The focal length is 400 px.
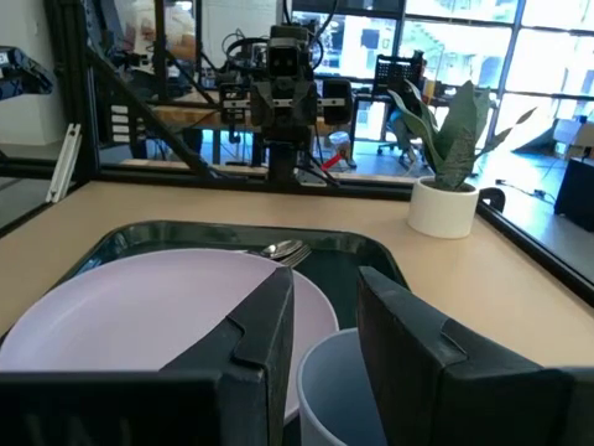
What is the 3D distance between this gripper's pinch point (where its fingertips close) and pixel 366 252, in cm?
42.5

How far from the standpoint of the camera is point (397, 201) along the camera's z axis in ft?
2.552

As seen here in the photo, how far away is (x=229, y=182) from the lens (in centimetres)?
76.4

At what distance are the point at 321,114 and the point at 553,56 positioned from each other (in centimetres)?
506.0

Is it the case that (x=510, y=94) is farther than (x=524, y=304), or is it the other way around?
(x=510, y=94)

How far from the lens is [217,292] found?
0.412 meters

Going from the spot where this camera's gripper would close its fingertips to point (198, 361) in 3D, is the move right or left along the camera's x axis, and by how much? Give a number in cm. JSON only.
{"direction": "left", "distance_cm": 2.5}

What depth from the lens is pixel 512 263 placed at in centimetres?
56.4

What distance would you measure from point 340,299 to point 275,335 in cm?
38.1

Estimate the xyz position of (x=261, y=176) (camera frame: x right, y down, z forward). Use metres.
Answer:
(-0.071, -0.093, 0.803)

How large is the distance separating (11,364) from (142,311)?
0.118 m

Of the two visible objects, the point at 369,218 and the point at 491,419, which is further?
the point at 369,218

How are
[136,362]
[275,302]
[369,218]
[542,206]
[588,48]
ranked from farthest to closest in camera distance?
[588,48]
[542,206]
[369,218]
[136,362]
[275,302]

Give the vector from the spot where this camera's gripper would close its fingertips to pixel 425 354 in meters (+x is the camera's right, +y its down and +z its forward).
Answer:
(0.011, 0.004, -0.043)

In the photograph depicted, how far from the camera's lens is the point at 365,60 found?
14.492 feet

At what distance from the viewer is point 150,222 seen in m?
0.536

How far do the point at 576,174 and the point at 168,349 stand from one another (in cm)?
359.7

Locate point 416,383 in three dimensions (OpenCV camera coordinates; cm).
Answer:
(2.1, 2.8, 7.1)

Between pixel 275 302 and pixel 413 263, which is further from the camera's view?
pixel 413 263

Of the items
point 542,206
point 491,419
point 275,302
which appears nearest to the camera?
point 491,419

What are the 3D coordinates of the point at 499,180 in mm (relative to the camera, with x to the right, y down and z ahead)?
(1989, -421, 3937)

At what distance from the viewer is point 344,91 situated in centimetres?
56.0

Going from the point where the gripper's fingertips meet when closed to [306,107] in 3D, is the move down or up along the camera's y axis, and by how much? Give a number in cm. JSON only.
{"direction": "up", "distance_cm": 17.4}

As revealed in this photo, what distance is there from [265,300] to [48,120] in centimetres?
438.9

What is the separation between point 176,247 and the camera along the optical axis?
523 millimetres

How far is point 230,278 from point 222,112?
0.875 ft

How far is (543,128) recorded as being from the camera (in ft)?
15.351
